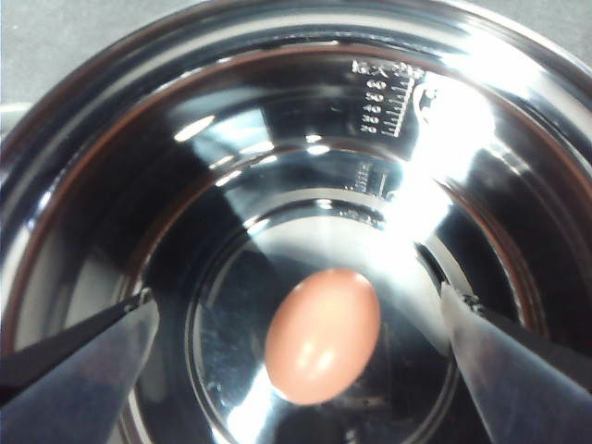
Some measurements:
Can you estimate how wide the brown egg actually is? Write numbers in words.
Four centimetres.
